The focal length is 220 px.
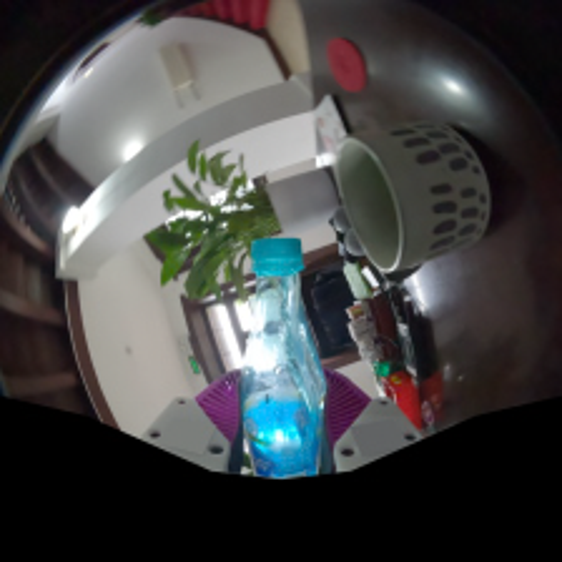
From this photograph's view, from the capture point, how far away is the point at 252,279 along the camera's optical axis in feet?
11.88

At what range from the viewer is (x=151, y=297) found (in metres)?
3.29

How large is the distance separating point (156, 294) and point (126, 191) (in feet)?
9.40

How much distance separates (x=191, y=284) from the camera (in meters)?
0.58

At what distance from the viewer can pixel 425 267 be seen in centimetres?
23.8

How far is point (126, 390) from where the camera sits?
6.264 feet

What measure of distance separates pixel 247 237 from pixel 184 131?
102.7 centimetres

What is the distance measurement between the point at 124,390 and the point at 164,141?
2656mm

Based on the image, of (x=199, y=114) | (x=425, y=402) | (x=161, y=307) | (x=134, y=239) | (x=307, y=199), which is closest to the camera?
(x=425, y=402)

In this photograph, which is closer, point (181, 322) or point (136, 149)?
point (136, 149)

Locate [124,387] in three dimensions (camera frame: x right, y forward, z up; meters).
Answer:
(-1.943, 1.885, -1.325)

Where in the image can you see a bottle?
(277, 339)

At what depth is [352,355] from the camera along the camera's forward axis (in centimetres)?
325.5

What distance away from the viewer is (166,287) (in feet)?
12.21

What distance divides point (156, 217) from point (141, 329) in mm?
2234

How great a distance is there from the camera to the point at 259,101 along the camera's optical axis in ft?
3.08

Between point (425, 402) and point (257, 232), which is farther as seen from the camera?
point (257, 232)

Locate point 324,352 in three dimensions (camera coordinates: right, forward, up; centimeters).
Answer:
(21.3, 104.7, -36.5)
